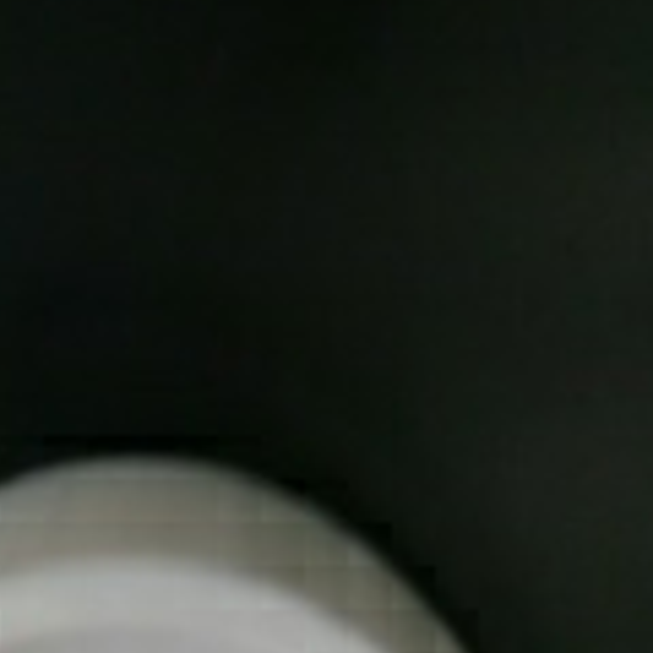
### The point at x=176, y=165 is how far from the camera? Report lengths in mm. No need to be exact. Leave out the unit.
143

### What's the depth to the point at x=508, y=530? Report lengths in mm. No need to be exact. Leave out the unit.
160

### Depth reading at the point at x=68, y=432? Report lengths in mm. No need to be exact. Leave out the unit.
151

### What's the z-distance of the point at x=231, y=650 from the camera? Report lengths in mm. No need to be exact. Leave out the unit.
153

